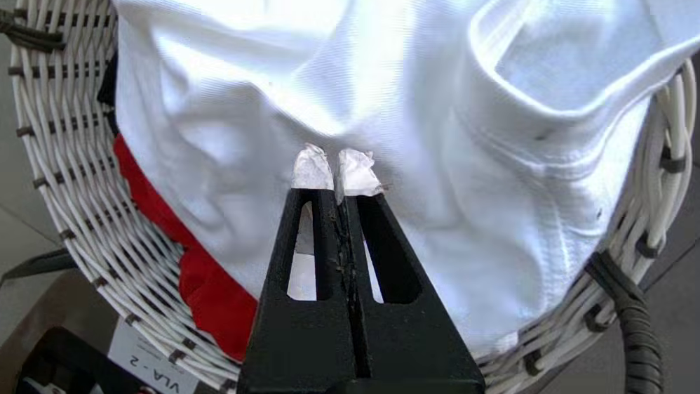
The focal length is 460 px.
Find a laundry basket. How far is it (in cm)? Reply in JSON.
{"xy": [58, 27], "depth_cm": 30.8}
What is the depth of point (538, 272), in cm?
15.3
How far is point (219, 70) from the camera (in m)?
0.139
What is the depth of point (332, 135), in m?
0.133
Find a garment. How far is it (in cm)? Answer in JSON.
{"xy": [485, 74], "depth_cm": 11.9}
